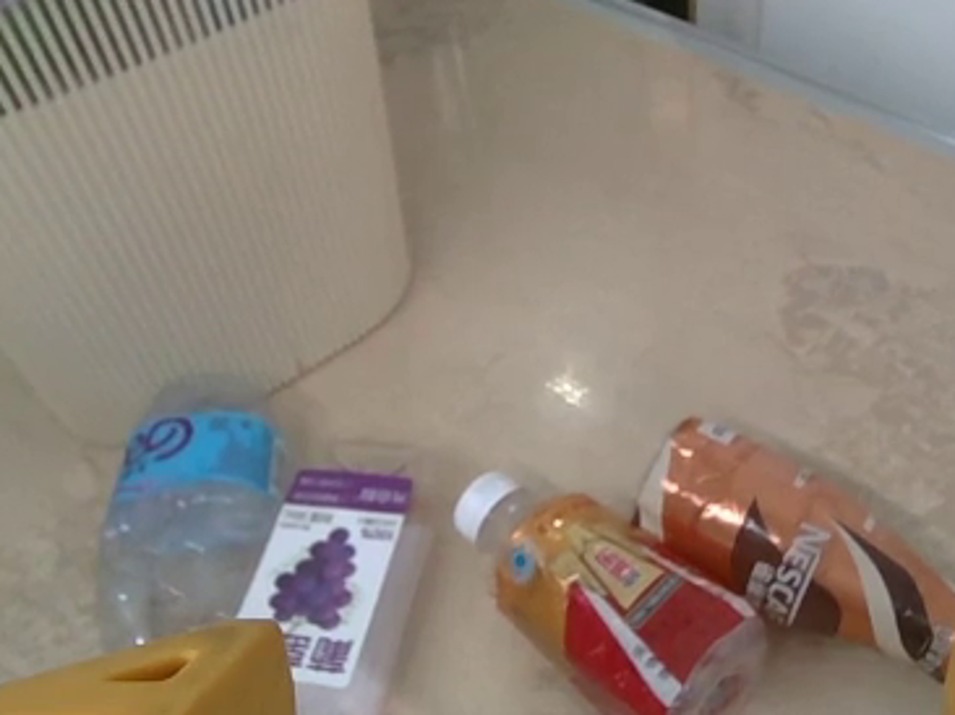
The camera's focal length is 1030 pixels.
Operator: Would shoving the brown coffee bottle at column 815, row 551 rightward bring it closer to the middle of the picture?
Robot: no
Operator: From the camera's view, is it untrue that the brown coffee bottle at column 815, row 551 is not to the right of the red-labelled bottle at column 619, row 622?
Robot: yes
